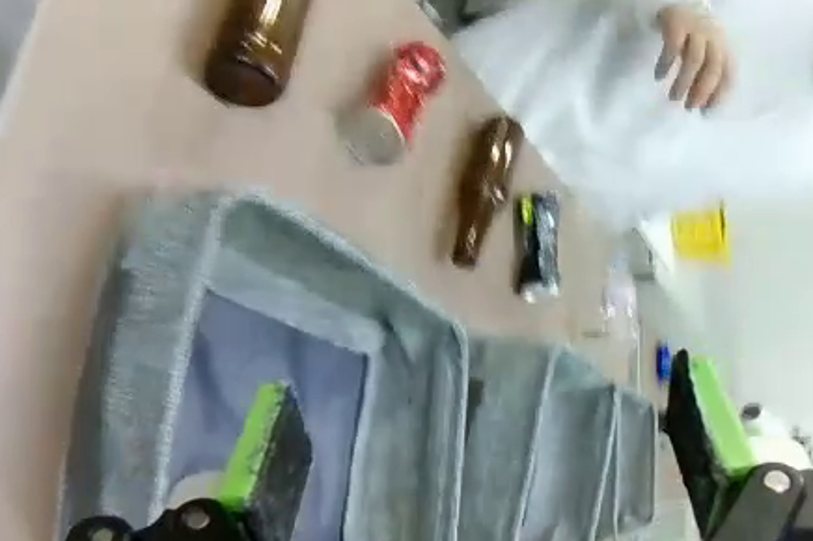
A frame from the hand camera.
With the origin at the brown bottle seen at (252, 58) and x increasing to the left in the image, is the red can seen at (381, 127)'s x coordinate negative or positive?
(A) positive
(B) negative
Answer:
(B)
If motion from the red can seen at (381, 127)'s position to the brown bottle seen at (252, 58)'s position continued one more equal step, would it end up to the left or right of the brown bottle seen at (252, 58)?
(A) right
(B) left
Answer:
(B)
